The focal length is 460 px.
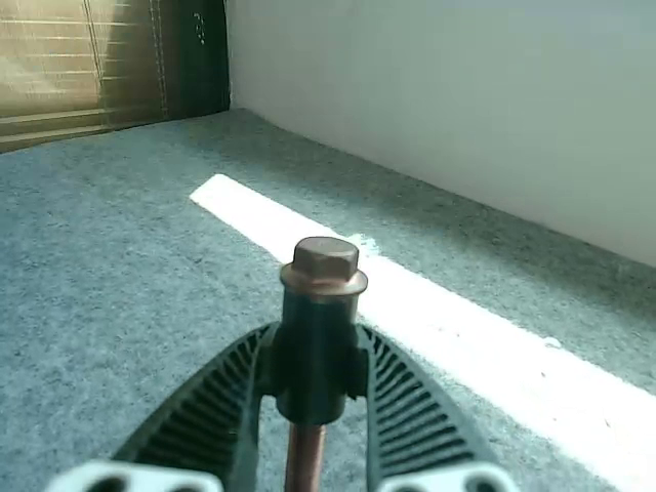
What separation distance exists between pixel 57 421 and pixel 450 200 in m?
0.414

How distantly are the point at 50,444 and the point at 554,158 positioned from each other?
0.457 meters

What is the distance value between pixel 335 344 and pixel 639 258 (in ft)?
1.389

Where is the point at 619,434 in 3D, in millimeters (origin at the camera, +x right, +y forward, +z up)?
(159, 263, -107)

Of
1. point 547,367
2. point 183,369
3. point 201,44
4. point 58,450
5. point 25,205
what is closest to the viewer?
point 58,450

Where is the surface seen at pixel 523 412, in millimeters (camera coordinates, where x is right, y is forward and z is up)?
(108, 273, -98)

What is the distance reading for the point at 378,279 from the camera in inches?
14.93

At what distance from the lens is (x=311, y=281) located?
108mm

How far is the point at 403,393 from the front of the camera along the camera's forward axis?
96mm

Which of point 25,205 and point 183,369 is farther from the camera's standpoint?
point 25,205

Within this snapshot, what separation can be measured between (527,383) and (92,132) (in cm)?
63.3

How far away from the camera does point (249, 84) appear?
0.727m

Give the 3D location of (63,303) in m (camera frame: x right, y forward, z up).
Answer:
(-0.198, 0.331, -0.041)

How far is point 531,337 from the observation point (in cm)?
33.0

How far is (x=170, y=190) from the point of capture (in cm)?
49.9

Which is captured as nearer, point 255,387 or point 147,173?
point 255,387

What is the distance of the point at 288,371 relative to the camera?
0.115 m

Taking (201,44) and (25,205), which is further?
(201,44)

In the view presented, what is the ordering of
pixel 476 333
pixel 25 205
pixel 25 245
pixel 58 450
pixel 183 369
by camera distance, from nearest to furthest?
pixel 58 450 < pixel 183 369 < pixel 476 333 < pixel 25 245 < pixel 25 205

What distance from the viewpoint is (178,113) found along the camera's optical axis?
72.4cm

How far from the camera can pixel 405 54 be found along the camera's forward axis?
1.716ft

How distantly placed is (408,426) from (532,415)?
0.218 m

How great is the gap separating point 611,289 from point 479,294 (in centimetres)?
11.7
